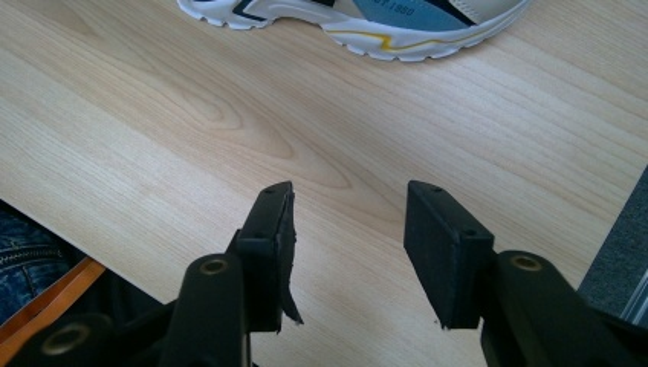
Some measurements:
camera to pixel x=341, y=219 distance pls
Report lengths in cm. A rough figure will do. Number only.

20

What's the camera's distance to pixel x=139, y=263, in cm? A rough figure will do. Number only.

21

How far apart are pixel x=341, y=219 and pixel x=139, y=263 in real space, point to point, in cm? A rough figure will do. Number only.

13

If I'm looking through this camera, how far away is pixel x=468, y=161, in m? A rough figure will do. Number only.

0.20

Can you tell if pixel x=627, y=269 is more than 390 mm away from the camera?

yes

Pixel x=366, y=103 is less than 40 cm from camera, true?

yes

